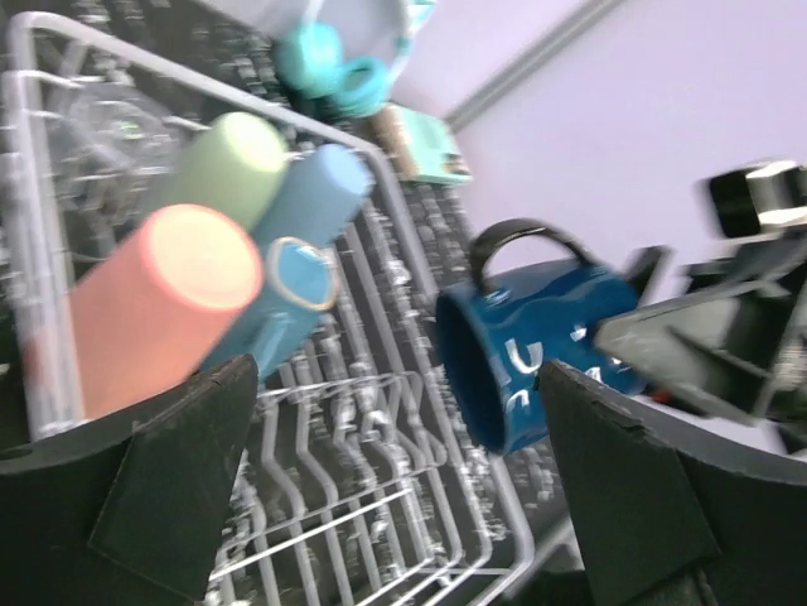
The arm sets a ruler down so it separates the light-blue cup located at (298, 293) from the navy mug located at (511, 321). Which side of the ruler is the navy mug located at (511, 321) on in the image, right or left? right
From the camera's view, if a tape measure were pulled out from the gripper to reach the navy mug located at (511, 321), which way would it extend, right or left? right
